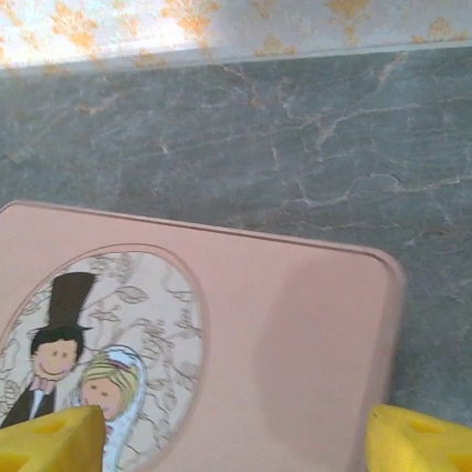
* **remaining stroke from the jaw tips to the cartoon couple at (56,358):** 98 millimeters
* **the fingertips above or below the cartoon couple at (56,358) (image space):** below
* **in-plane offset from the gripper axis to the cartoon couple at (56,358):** 86 millimeters to the left / 59 millimeters down
